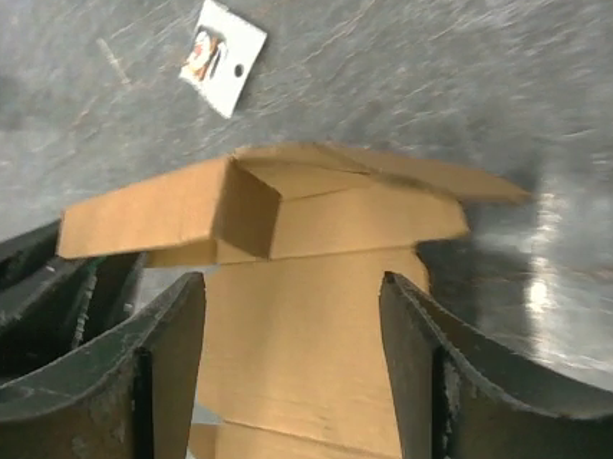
Would the gripper's fingertips stop short of the cardboard at 306,223 on a forward move of 16 centimeters? Answer yes or no. no
Regarding the picture, is the cardboard at 306,223 down or up from the small white card? down
Going sideways, which direction moves the gripper away from the small white card: right or left? right
